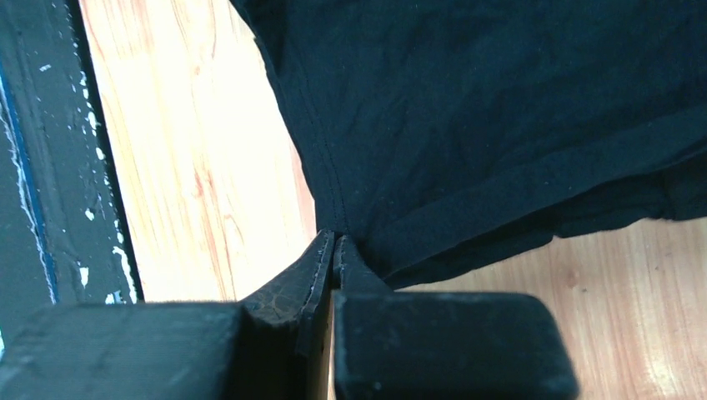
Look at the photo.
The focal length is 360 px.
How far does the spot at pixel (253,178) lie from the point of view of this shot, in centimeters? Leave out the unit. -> 21.9
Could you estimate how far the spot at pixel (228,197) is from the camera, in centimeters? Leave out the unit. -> 22.3
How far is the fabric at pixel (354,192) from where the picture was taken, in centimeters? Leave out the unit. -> 20.3
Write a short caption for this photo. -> Robot gripper at a dark garment on wood
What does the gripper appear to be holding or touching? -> The edge of a dark cloth
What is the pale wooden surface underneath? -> The wooden surface is under the dark piece of fabric.
